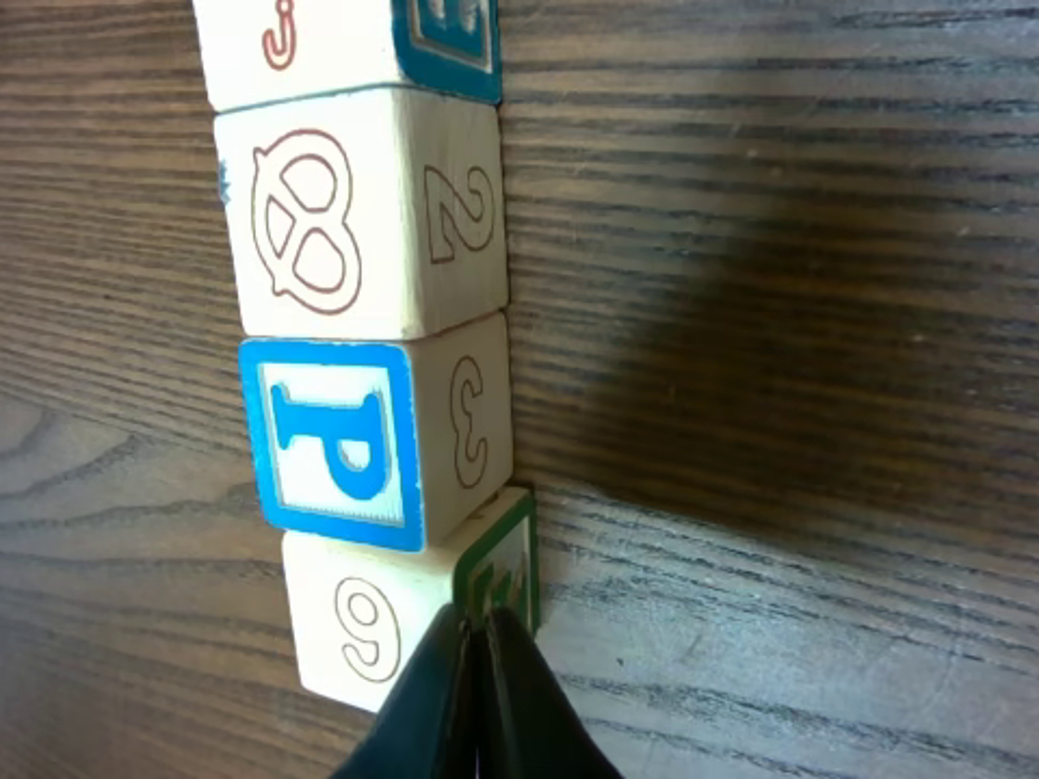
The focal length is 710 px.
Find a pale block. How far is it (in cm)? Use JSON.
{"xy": [382, 436], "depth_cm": 9.6}
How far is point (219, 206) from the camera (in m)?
0.136
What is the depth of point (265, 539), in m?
0.154
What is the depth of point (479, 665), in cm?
7.9
